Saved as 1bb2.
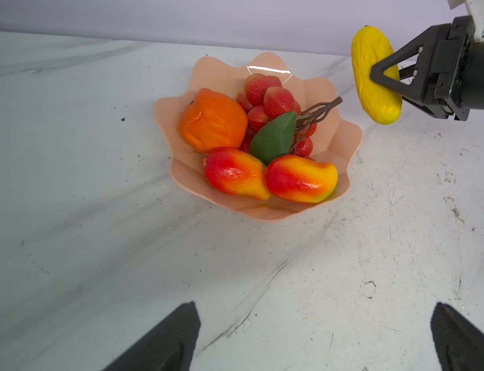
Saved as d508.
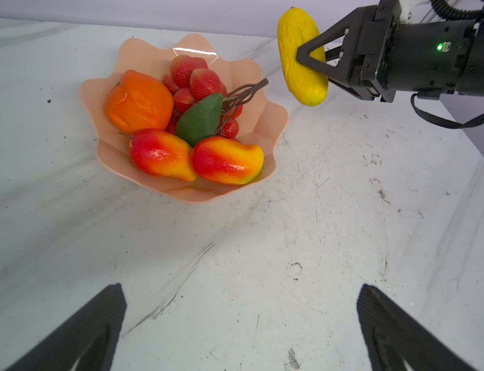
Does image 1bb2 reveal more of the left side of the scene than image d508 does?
yes
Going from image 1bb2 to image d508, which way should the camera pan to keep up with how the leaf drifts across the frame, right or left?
left
